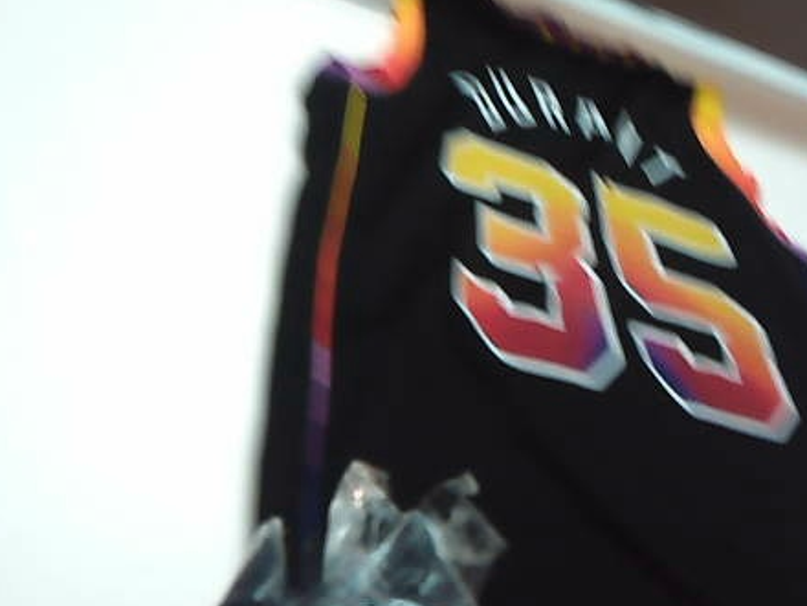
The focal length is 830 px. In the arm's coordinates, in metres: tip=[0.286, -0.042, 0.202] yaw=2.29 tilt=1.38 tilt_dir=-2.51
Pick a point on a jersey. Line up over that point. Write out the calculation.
Jersey: at (598, 342)
Spot straight below the gripper: below the image
Offset right in the image ≈ 0.209 m
Offset up in the image ≈ 0.246 m
Image right, in the arm's axes = (cos(yaw), sin(yaw)) = (cos(2.29), sin(2.29)) = (-0.659, 0.752)
Image up, in the arm's axes = (-sin(yaw), cos(yaw)) = (-0.752, -0.659)
Move = offset right × image right + offset up × image up = 0.209 × (-0.659, 0.752) + 0.246 × (-0.752, -0.659) = (-0.323, -0.005) m
Goal = tip + move = (0.286, -0.042) + (-0.323, -0.005) = (-0.037, -0.047) m
Length of the move = √((-0.323)² + (-0.005)²) = 0.323 m
Lined up before the move (within 0.02 m)? 0.323 ≥ 0.02, so no
